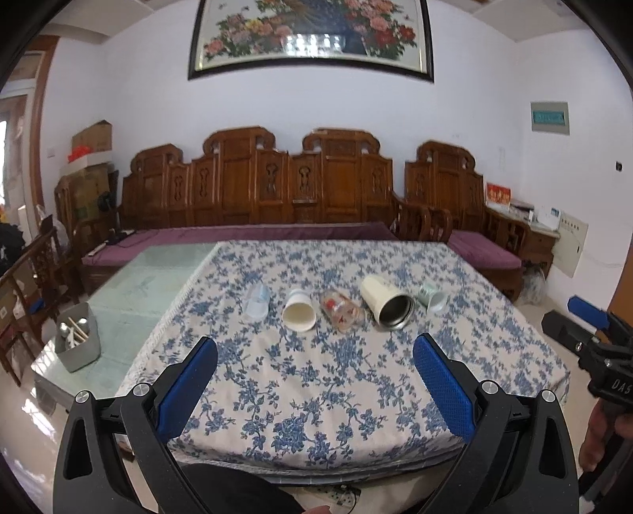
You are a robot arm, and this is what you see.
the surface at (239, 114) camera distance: 138 cm.
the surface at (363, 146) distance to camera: 149 cm.
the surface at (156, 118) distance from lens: 132 cm.
